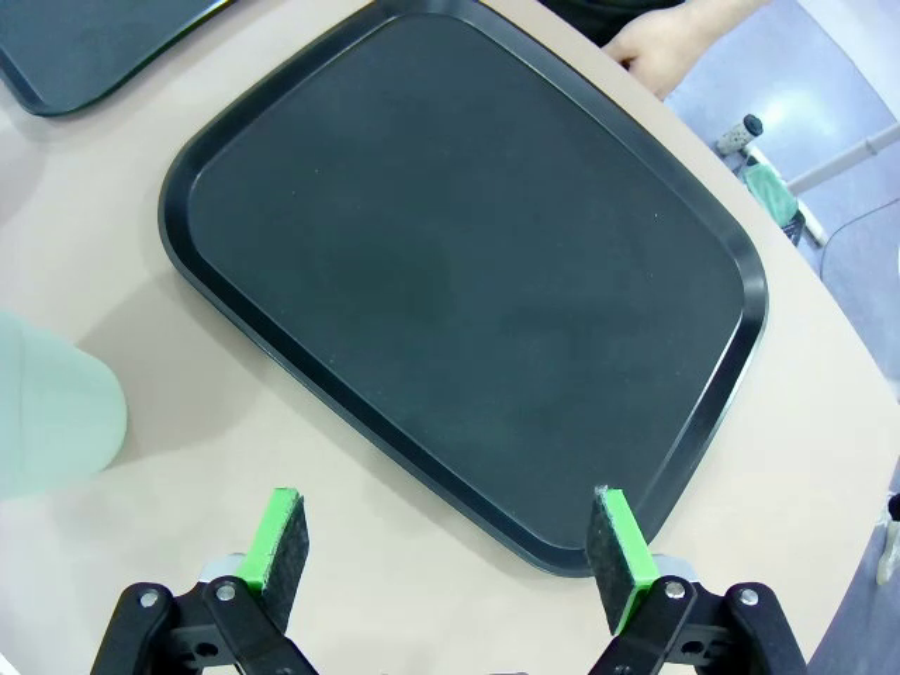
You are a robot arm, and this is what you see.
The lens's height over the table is 26.1 cm.
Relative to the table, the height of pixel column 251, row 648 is 17.9 cm.
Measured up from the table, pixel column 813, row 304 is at 0.0 cm.
